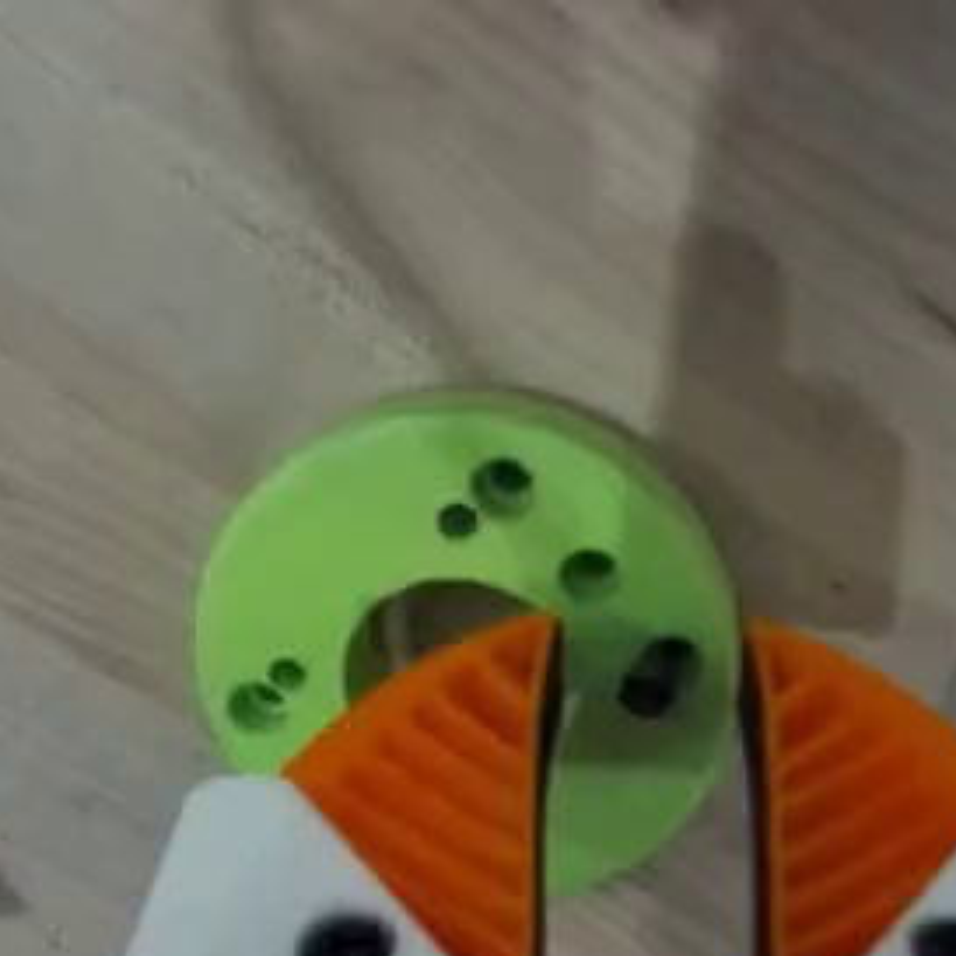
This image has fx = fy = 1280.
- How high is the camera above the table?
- 20.1 cm.
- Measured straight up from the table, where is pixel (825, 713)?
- 9.2 cm.
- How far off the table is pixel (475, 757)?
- 10.3 cm.
